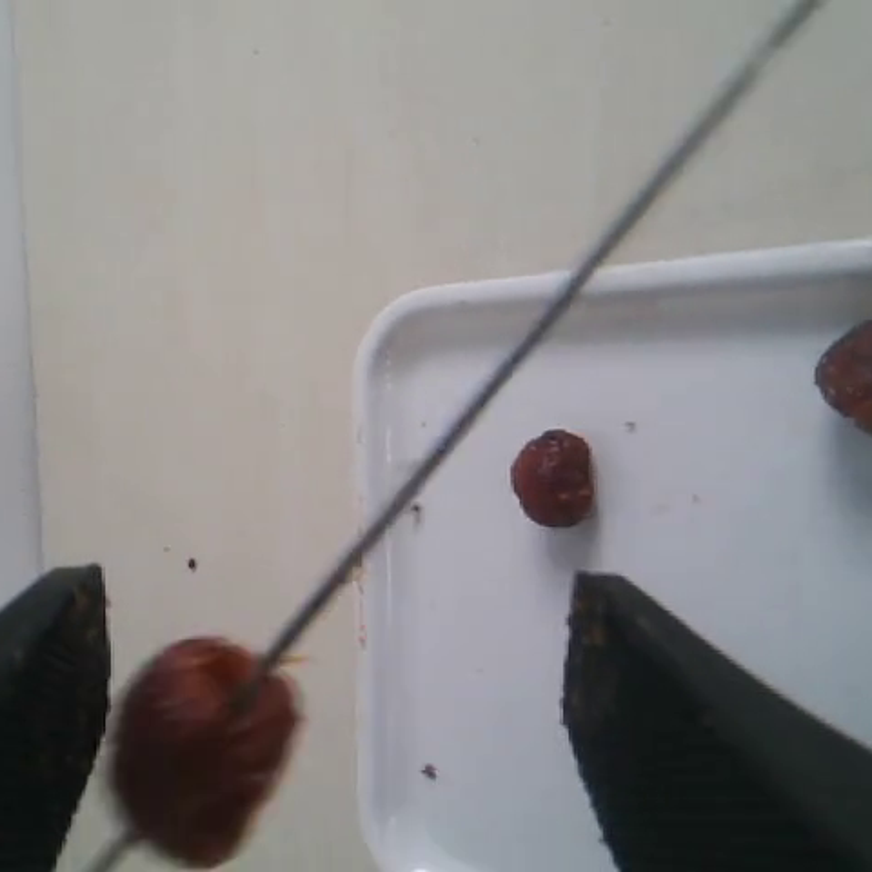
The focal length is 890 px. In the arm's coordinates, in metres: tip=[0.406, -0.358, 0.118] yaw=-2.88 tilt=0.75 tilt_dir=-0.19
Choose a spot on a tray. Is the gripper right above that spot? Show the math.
Tray: at (751, 509)
Going straight down, the gripper lands at: (694, 499)
Offset right in the picture ≈ 0.013 m
Offset up in the picture ≈ -0.001 m
Picture right, in the arm's axes = (cos(yaw), sin(yaw)) = (cos(-2.88), sin(-2.88)) = (-0.966, -0.259)
Picture up, in the arm's axes = (-sin(yaw), cos(yaw)) = (0.259, -0.966)
Move = offset right × picture right + offset up × picture up = 0.013 × (-0.966, -0.259) + (-0.001) × (0.259, -0.966) = (-0.013, -0.002) m
New position = tip + move = (0.406, -0.358) + (-0.013, -0.002) = (0.393, -0.360) m
Length of the move = √((-0.013)² + (-0.002)²) = 0.013 m
Lined up (within 0.02 m)? 0.013 < 0.02, so yes
